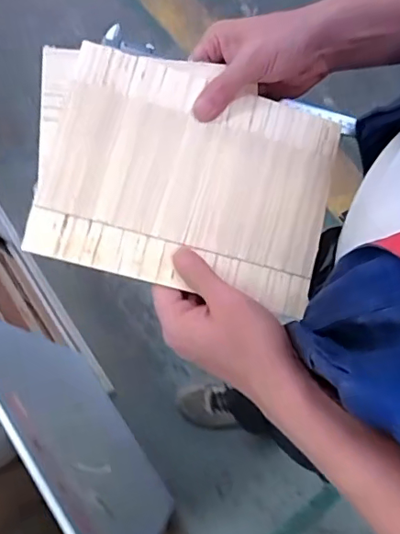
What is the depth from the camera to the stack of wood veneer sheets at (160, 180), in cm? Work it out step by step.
Opposite edges: (39, 142), (326, 203)
Physical size parallel to the image plane ~ 23.8 cm
Size in the image = sqrt((326 - 39)**2 + (203 - 142)**2) = 293 px
Focal length ~ 520 px
Distance from the camera = focal length * physical size / size in the image = 520 * 23.8 / 293 = 42.2 cm
